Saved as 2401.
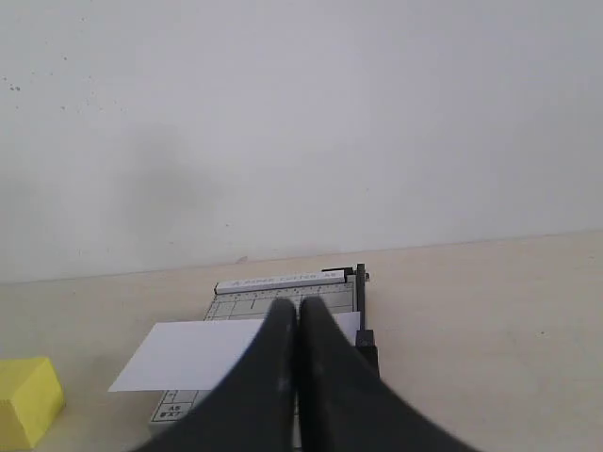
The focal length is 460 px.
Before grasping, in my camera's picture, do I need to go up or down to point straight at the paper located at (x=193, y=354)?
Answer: down
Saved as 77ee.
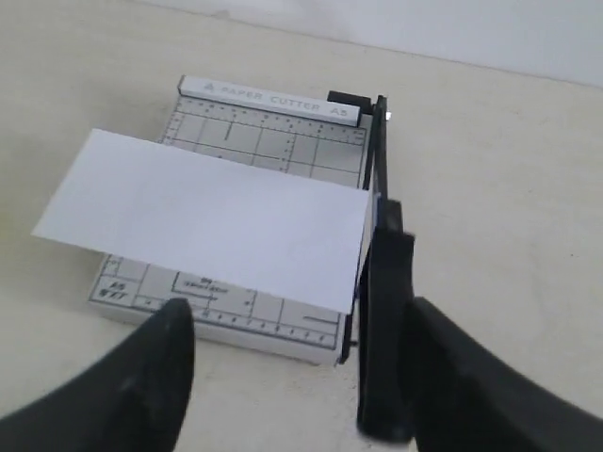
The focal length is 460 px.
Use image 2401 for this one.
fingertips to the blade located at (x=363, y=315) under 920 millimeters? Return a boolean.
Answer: true
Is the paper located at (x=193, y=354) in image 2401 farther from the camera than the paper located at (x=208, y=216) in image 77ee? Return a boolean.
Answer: true
